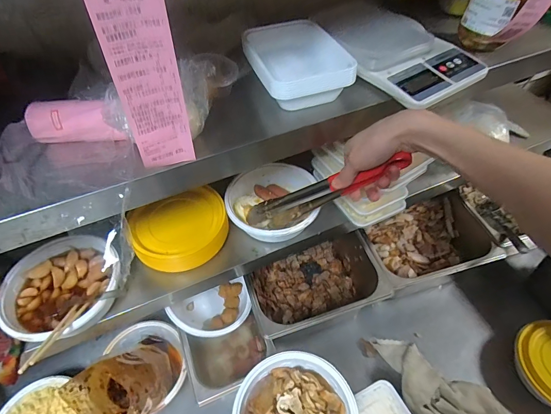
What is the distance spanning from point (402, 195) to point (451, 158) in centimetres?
27.3

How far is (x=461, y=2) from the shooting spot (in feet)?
1.85

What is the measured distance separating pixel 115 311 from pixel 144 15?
1.487ft

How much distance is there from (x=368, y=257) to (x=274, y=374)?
0.982 ft

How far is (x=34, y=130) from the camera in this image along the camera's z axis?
1.305ft

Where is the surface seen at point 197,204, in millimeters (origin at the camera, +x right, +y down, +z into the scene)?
(-143, -4, 627)

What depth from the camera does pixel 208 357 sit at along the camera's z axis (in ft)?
2.32

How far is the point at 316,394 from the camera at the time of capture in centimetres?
49.9

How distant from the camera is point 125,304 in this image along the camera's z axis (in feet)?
1.84

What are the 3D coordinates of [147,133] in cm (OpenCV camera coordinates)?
(-12.8, -7.4, 34.4)

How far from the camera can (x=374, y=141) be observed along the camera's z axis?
1.261 ft

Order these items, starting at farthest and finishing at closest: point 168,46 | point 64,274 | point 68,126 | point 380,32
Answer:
point 64,274
point 380,32
point 68,126
point 168,46

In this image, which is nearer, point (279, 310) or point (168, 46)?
point (168, 46)

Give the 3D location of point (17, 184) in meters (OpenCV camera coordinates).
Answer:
(-0.272, -0.024, 0.360)

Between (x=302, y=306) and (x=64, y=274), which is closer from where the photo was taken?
(x=64, y=274)

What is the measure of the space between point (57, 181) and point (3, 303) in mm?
265

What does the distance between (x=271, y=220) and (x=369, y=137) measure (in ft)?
0.98

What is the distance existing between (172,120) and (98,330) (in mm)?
413

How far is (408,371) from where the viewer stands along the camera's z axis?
665 millimetres

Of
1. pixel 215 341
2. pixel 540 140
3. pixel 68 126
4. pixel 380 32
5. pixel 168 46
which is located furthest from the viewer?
pixel 540 140

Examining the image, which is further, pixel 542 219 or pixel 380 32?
pixel 380 32

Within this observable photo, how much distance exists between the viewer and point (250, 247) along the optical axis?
618 millimetres

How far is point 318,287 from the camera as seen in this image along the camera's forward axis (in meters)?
0.80
